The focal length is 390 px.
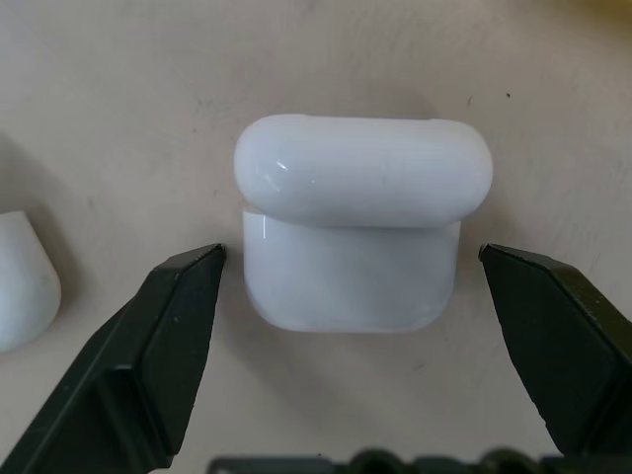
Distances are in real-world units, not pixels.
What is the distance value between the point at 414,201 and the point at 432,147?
0.034 feet

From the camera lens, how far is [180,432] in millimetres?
71

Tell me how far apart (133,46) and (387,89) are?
0.213ft

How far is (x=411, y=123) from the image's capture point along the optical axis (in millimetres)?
74

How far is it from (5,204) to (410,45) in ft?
0.374

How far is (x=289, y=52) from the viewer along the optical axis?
0.097 meters

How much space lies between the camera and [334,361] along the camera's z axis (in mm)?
111

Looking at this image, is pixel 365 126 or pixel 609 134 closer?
pixel 365 126

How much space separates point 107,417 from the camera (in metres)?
0.059

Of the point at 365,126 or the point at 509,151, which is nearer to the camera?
the point at 365,126

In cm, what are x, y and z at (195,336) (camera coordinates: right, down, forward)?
(-2.5, 2.0, 7.9)

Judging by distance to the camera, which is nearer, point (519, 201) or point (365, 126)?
point (365, 126)

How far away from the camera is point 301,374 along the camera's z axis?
0.364 ft

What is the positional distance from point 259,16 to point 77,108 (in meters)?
0.052

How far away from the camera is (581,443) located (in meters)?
0.065

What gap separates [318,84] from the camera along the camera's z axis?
9.9 centimetres

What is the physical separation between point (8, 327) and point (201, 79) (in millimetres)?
75

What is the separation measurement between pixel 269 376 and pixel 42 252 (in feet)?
0.222

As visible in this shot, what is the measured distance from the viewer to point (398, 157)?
0.071 metres

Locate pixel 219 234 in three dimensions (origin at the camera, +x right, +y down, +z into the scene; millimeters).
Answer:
(-26, -1, 105)

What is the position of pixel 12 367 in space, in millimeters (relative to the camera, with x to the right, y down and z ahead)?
(-88, 37, 110)
